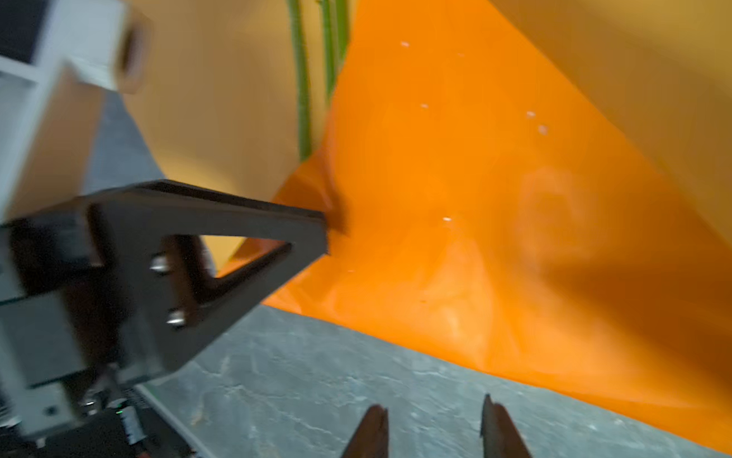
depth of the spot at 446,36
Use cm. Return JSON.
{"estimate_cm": 13.6}
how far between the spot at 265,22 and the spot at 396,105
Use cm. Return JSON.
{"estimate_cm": 11.8}
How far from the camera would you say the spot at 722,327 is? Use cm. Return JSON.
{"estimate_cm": 9.7}
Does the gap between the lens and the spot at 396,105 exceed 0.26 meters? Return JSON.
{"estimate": false}
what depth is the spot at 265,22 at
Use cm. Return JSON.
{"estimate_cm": 22.5}
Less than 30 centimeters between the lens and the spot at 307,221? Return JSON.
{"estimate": true}
